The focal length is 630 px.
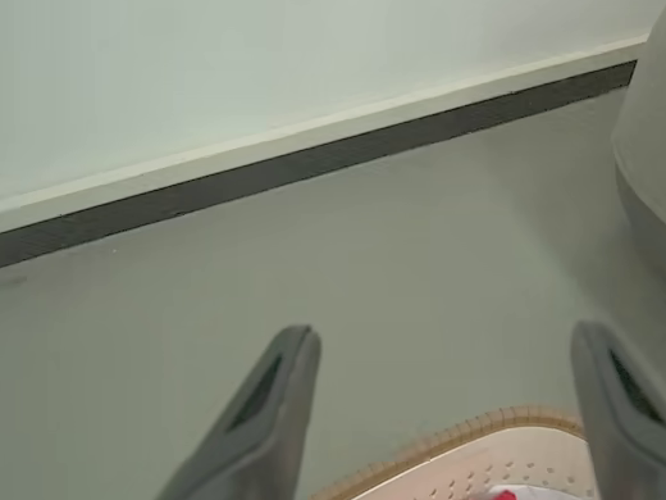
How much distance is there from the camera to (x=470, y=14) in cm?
63.3

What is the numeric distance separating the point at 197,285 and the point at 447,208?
26.3 cm

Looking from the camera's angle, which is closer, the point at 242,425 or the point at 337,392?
the point at 242,425

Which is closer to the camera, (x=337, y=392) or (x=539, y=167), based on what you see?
(x=337, y=392)

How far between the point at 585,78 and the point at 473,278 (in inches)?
13.21

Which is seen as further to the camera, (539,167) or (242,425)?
(539,167)

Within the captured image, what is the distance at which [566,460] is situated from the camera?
0.348 m

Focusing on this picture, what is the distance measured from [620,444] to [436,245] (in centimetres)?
55.2

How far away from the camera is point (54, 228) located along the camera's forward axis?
625 millimetres

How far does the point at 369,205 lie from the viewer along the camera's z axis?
0.665 meters

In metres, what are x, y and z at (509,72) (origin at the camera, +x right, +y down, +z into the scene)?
(0.200, -0.203, 0.701)

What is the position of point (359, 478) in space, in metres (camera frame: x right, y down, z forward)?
(0.013, 0.119, 0.317)

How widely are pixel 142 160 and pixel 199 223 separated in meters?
0.082

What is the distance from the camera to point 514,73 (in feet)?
2.298

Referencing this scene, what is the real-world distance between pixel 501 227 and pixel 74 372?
41.8 centimetres

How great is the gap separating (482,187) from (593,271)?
15.5 centimetres

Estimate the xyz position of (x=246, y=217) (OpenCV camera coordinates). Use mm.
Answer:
(-86, -33, 663)

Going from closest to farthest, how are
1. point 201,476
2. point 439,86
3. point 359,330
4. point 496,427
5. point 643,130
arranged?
point 201,476, point 496,427, point 643,130, point 359,330, point 439,86

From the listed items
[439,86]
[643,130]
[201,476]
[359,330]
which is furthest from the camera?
[439,86]

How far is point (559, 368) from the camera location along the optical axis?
0.522m

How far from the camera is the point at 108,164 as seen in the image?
0.605 meters

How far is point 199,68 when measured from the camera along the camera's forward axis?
0.572 metres

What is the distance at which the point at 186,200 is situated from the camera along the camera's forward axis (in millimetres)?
658
